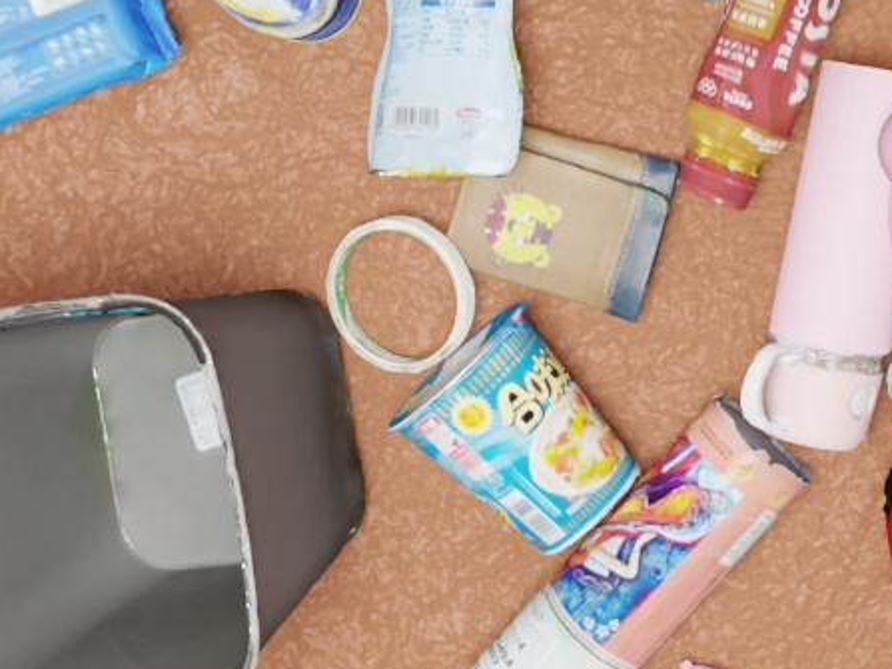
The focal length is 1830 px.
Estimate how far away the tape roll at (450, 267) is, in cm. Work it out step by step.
Opposite edges: (400, 215), (400, 374)
True span ≈ 8.7 cm
Apparent span = 374 - 215 = 159 px
Distance = focal length · true span / apparent span = 1830 · 8.7 / 159 = 100.1 cm
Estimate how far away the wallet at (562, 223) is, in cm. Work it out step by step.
Opposite edges: (462, 183), (660, 242)
True span ≈ 11.2 cm
Apparent span = √((660 - 462)² + (242 - 183)²) = 207 px
Distance = focal length · true span / apparent span = 1830 · 11.2 / 207 = 99.0 cm
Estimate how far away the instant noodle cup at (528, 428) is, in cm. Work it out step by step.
Opposite edges: (448, 356), (597, 524)
True span ≈ 11.9 cm
Apparent span = √((597 - 448)² + (524 - 356)²) = 225 px
Distance = focal length · true span / apparent span = 1830 · 11.9 / 225 = 96.8 cm
